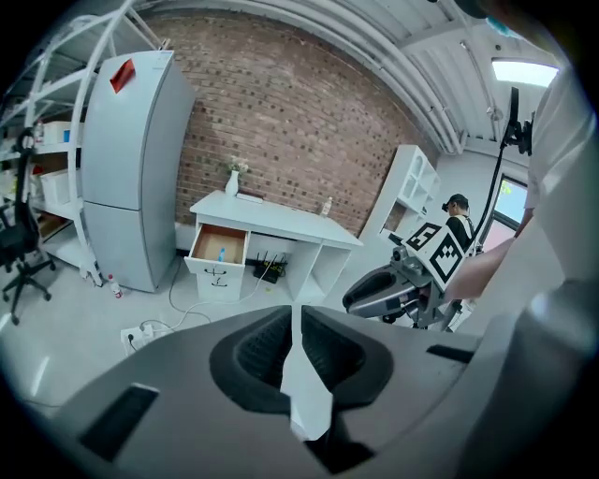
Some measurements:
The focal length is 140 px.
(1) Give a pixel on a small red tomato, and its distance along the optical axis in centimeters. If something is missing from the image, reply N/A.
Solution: N/A
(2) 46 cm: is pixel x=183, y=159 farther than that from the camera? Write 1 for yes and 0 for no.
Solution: 1
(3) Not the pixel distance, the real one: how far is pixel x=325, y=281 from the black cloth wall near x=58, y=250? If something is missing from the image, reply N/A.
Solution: N/A
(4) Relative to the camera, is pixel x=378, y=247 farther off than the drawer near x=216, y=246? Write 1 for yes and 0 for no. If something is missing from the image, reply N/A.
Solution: 1
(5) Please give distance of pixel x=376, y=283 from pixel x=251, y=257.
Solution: 151.3 cm
